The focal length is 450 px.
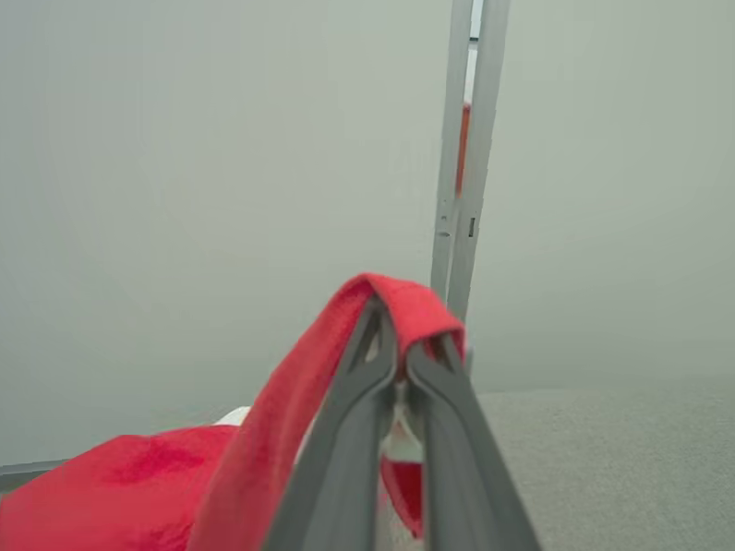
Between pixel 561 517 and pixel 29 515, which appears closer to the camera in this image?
pixel 29 515

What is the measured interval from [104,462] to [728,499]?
574 mm

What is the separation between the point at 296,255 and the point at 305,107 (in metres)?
0.229

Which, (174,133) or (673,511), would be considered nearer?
(673,511)

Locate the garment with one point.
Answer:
[164,506]

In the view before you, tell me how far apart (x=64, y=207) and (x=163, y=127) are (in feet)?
0.630

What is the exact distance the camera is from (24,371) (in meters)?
0.768

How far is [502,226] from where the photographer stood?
2.517 ft

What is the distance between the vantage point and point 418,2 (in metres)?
0.610

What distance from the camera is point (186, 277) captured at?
28.96 inches

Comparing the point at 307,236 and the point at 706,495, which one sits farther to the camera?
the point at 307,236

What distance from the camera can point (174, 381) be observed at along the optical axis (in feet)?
2.671

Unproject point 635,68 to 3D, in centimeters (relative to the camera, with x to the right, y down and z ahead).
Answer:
(41.9, -32.4, 68.2)

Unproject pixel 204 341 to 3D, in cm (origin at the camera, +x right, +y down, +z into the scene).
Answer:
(-28.0, 11.3, 78.7)

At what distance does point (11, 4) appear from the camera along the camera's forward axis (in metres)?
0.547

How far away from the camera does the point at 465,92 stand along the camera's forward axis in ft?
2.208

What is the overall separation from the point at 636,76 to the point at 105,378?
3.327 ft

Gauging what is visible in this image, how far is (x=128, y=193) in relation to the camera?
0.668 m
